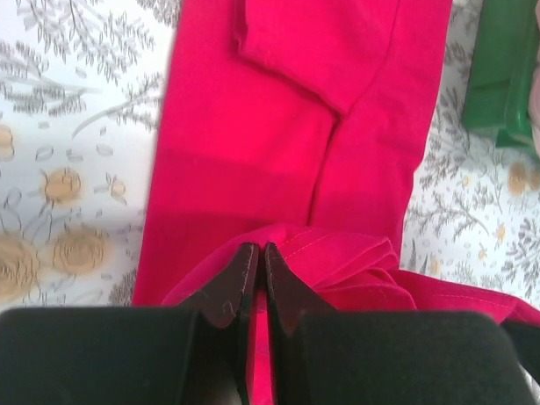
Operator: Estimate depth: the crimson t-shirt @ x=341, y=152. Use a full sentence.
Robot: The camera sees the crimson t-shirt @ x=341, y=152 at a depth of 26.9 centimetres.
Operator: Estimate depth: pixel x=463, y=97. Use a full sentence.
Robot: The camera sees pixel x=463, y=97 at a depth of 34.7 centimetres.
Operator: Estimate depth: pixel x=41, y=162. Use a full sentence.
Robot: The camera sees pixel x=41, y=162 at a depth of 18.7 centimetres.
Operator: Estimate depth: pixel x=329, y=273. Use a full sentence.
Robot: The camera sees pixel x=329, y=273 at a depth of 16.0 centimetres.
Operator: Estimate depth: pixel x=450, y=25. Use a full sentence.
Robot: The camera sees pixel x=450, y=25 at a depth of 32.9 centimetres.
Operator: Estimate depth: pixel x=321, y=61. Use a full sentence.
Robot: The camera sees pixel x=321, y=61 at a depth of 24.5 centimetres.
